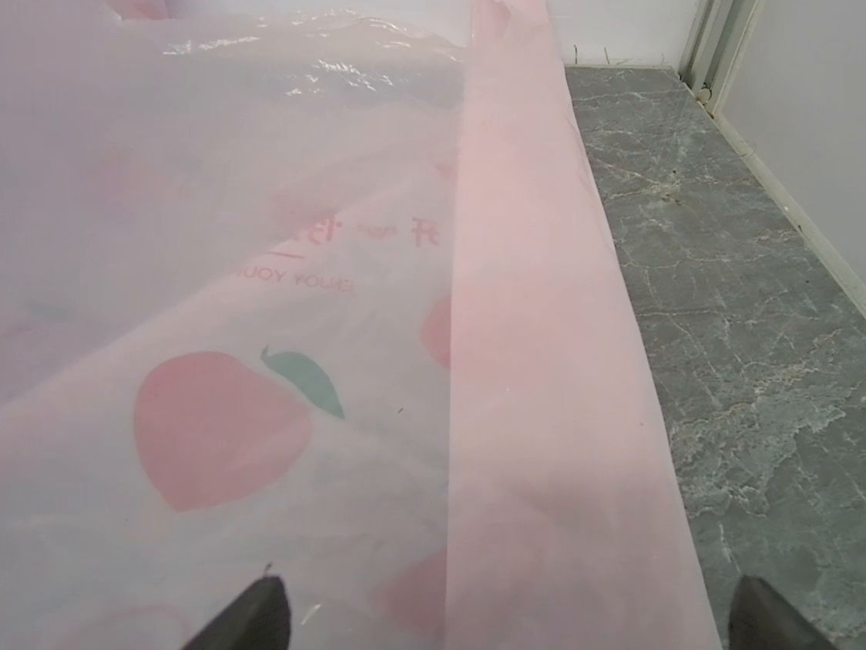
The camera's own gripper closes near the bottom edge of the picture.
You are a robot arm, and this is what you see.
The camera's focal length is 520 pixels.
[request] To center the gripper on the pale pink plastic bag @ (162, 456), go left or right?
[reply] left
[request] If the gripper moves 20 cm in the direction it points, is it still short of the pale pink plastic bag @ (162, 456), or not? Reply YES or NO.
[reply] NO
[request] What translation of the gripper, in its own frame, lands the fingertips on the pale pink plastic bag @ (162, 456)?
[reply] left: 11.8 cm, then down: 3.2 cm, then forward: 7.7 cm
